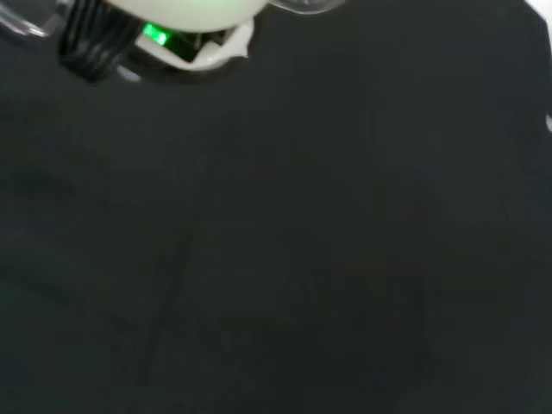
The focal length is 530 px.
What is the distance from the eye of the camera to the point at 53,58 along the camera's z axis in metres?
0.333

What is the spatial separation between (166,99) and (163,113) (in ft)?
0.040

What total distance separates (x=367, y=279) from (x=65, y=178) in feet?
0.791

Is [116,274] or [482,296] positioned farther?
[482,296]

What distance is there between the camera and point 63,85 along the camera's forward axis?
1.085 feet

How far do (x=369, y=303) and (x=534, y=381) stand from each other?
216 mm

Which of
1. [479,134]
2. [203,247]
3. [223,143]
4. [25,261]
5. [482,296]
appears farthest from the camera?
[479,134]

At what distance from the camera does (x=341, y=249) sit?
423mm

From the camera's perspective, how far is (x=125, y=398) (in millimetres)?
287

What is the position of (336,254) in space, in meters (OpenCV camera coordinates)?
(0.046, 0.037, 0.417)

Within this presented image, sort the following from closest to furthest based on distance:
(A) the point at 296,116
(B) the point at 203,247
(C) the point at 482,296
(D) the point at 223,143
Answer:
(B) the point at 203,247
(D) the point at 223,143
(A) the point at 296,116
(C) the point at 482,296

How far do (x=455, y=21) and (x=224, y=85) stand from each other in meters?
0.416

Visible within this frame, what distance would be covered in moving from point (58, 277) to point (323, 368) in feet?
0.614

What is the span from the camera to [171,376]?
306 millimetres

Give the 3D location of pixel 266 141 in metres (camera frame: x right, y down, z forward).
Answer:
(-0.010, -0.052, 0.416)

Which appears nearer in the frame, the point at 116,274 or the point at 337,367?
the point at 116,274

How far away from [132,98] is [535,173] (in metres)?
0.525

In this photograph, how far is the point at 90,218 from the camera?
0.311m

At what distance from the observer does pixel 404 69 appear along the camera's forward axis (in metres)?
0.575

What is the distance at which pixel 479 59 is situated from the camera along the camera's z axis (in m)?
0.691

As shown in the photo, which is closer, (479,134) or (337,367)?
(337,367)

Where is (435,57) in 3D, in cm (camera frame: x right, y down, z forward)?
(18.5, -17.8, 62.5)

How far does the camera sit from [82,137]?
326mm
